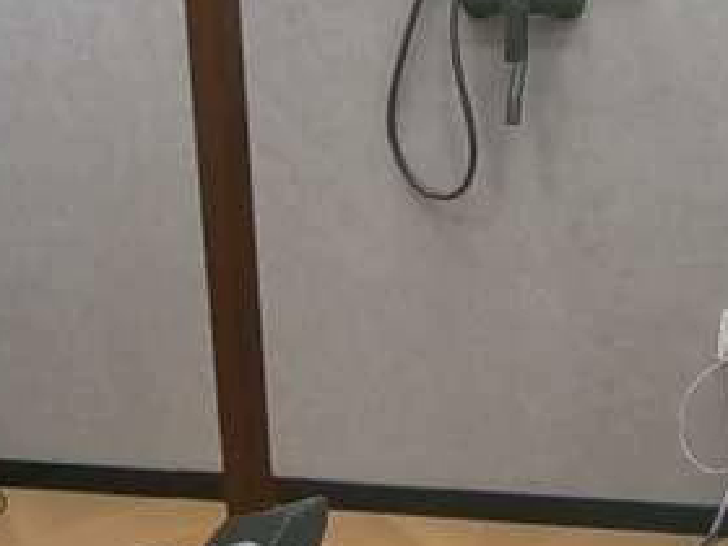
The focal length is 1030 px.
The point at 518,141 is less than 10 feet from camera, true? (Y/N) Y.
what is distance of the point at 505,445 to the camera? Approx. 6.0 feet.
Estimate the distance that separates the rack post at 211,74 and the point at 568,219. Approx. 2.9 feet.
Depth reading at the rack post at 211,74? Approx. 3.2 feet.
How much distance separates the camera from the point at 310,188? Approx. 5.9 feet.
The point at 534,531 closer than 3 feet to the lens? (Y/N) N.
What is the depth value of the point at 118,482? Approx. 6.8 feet.
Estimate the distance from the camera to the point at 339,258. Approx. 5.9 feet.
